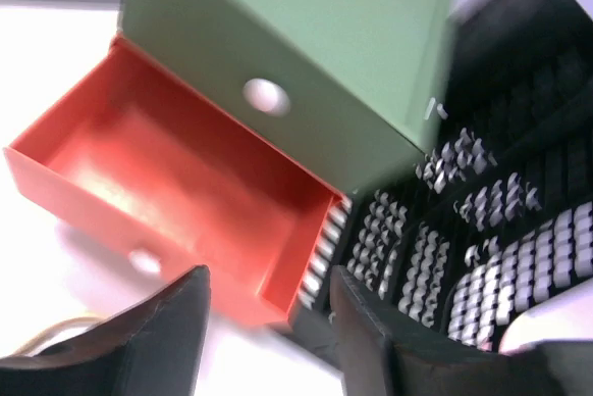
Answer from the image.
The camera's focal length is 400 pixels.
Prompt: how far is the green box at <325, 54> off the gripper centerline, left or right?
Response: Should be 1.1 in right.

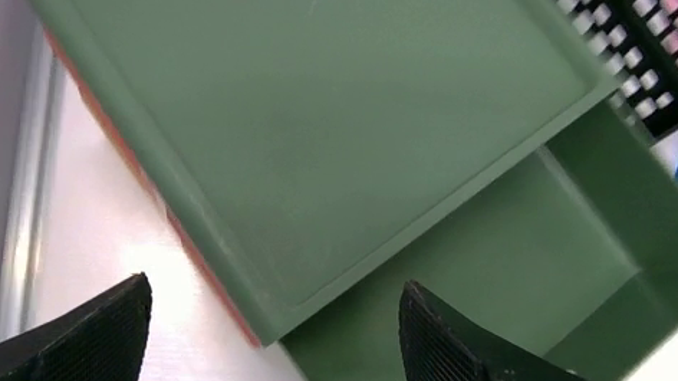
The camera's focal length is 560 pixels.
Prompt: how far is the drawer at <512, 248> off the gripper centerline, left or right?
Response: Should be 4.6 in right.

